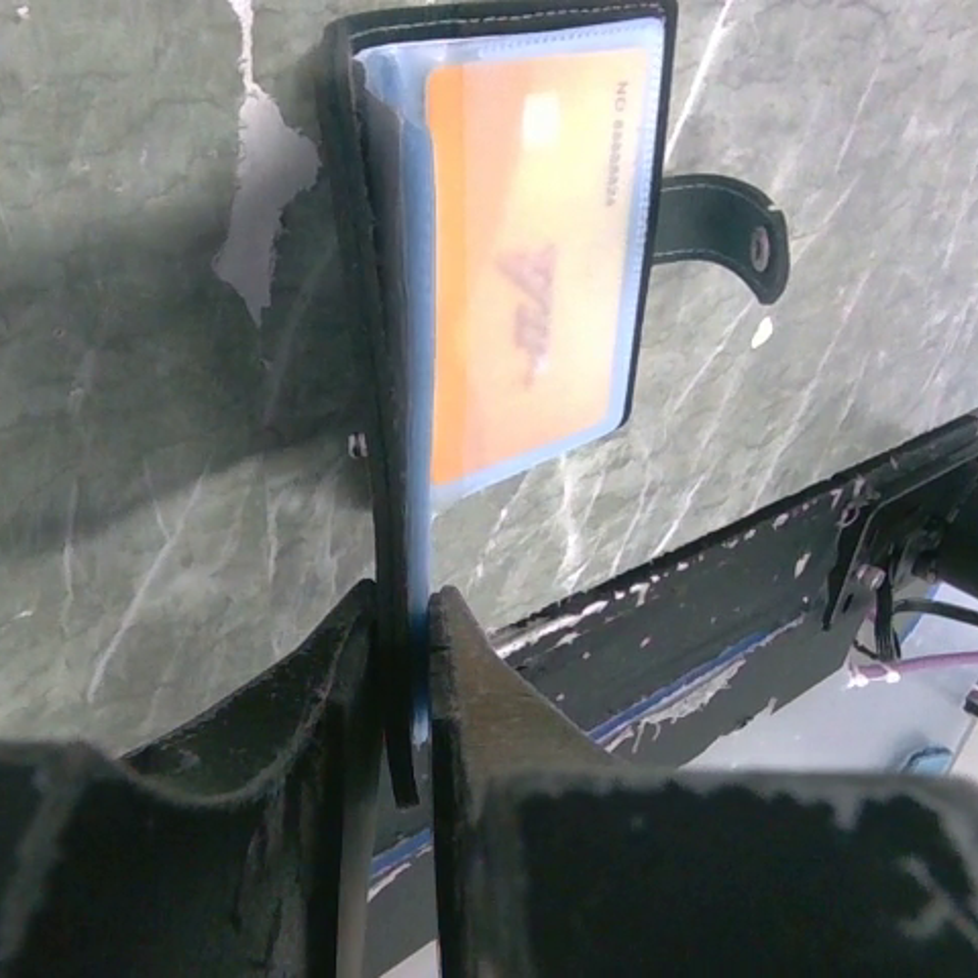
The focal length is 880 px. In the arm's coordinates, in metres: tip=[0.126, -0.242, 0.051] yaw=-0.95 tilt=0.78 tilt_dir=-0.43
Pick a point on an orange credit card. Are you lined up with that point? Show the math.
Orange credit card: pixel (538, 131)
Where the gripper would land if lowered vertically: (267, 490)
Gap right in the image: about 0.058 m
Gap up in the image: about 0.066 m
Image right, in the arm's axes = (cos(yaw), sin(yaw)) = (cos(-0.95), sin(-0.95)) = (0.582, -0.813)
Image up, in the arm's axes = (-sin(yaw), cos(yaw)) = (0.813, 0.582)
Move = gap right * image right + gap up * image up = 0.058 * (0.582, -0.813) + 0.066 * (0.813, 0.582) = (0.087, -0.009) m
New position = tip + move = (0.126, -0.242) + (0.087, -0.009) = (0.213, -0.251) m
Distance to move = sqrt(0.087^2 + (-0.009)^2) = 0.087 m
Lined up (within 0.02 m)? 0.087 >= 0.02, so no
